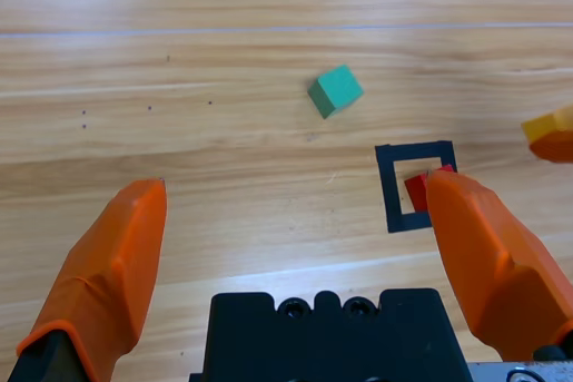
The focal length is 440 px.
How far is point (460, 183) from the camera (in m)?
0.121
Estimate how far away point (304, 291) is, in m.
0.474
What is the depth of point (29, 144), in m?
0.456
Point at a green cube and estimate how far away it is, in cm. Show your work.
Position in the image: (336, 89)
Edges: (315, 103), (354, 78)
Size in the image = √((354 − 315)² + (103 − 78)²) = 46 px
Actual size ≈ 5.2 cm
Depth = focal length × actual size ÷ size in the image = 440 × 5.2 ÷ 46 = 49.7 cm
